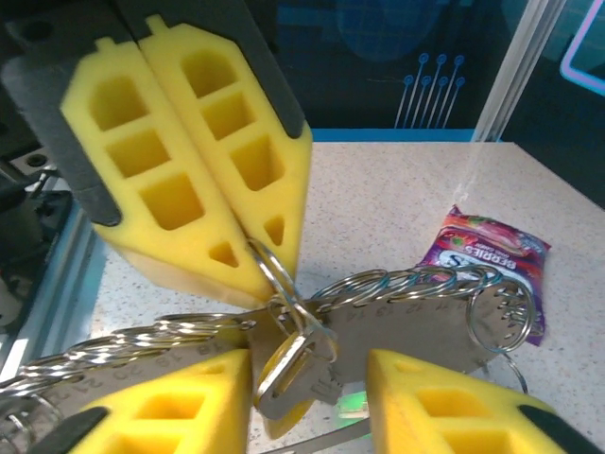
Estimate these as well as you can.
Estimate depth: the small flat metal key at pixel <287, 363>.
Answer:
Roughly 3.4 inches.
Estimate depth: the purple candy packet at pixel <486, 255>.
Answer:
Roughly 16.1 inches.
Camera view: the purple candy packet at pixel <486, 255> left or right of the gripper?
Answer:
Right.
Relative to the gripper, how far over to the left or right is the small flat metal key at pixel <287, 363>?
Answer:
Left: 0.2 inches.
